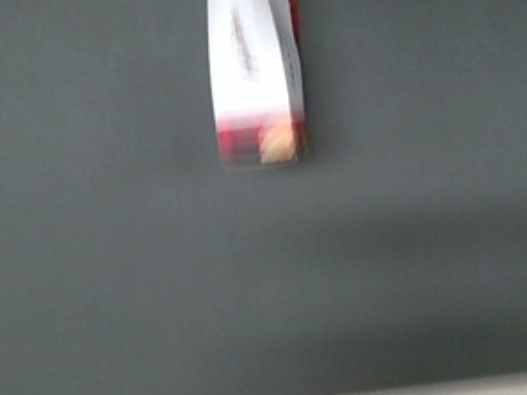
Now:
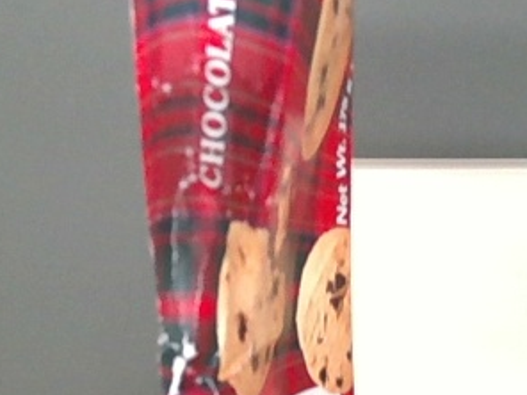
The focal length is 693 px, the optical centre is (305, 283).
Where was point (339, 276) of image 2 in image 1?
moved
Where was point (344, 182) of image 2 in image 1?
moved
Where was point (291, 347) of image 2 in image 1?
moved
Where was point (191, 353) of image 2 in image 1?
moved
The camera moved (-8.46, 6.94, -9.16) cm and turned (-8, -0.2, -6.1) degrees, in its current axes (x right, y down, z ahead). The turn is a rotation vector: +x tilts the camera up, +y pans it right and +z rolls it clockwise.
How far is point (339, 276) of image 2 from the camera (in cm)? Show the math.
In image 1: it moved, so can't triangulate
Estimated depth ≈ 16.0 cm
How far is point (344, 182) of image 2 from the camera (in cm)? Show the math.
In image 1: it moved, so can't triangulate
Estimated depth ≈ 15.6 cm
